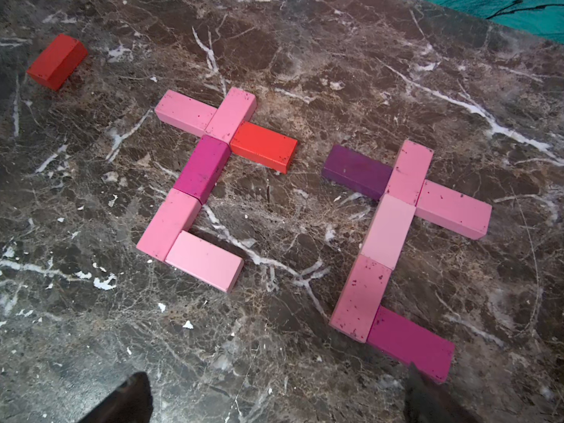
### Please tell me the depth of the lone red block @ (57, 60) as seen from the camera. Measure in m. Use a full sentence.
Relative to the camera, the lone red block @ (57, 60) sits at a depth of 0.293 m.

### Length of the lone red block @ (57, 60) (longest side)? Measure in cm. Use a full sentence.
At full length, the lone red block @ (57, 60) measures close to 6.4 cm.

